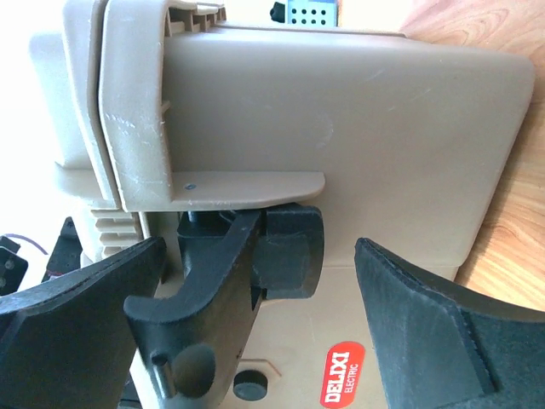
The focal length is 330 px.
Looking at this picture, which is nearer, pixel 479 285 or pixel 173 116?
pixel 173 116

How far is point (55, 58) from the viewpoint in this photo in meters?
0.115

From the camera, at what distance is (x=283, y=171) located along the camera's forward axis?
14.8cm

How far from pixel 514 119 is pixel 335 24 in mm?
448

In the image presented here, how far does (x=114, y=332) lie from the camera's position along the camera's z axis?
0.108 m

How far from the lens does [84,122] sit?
0.111 m

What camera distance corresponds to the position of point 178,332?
7.5 cm

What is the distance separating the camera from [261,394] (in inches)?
8.95

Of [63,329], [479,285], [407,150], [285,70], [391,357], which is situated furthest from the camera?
[479,285]

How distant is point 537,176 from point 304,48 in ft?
0.385

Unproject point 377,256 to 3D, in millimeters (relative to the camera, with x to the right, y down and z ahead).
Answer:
(39, 20, 121)

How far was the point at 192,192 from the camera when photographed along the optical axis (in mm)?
133

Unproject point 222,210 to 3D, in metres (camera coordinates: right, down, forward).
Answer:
(-0.020, 0.004, 0.138)

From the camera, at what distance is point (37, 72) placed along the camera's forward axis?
117mm

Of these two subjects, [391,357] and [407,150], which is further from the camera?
[407,150]

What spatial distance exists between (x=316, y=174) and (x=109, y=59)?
9.1 centimetres

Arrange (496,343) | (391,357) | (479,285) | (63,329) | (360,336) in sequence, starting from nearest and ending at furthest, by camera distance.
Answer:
(496,343)
(63,329)
(391,357)
(479,285)
(360,336)

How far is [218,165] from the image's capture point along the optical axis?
0.143 metres

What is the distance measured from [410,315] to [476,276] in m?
0.125

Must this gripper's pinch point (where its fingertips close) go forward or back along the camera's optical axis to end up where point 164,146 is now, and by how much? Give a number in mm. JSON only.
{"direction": "back", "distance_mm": 31}

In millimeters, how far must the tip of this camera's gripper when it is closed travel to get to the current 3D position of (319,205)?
36

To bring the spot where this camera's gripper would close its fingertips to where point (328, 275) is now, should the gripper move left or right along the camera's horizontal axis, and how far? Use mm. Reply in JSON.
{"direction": "right", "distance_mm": 38}

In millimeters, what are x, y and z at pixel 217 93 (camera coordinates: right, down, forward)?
(-20, -42, 128)

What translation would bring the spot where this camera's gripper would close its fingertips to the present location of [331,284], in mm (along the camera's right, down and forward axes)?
(41, 26, 36)

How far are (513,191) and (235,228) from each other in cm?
13.8

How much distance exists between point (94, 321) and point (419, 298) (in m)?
0.092

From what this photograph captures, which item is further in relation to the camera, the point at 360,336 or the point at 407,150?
the point at 360,336
